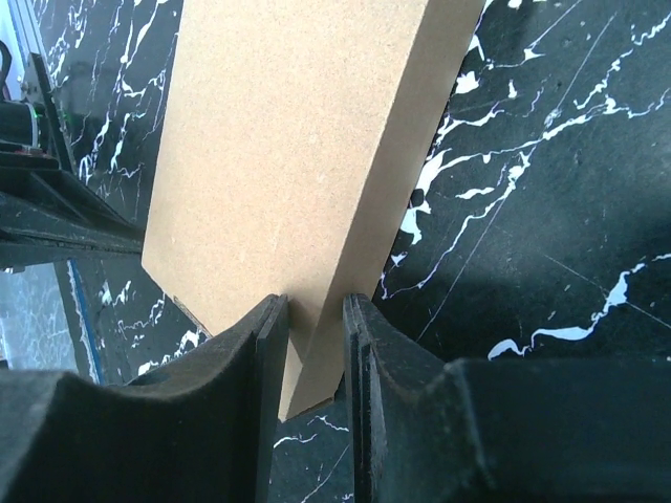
Are my finger tips less than 4 cm off from the cardboard at (306, 105)? (Y/N)
Answer:
N.
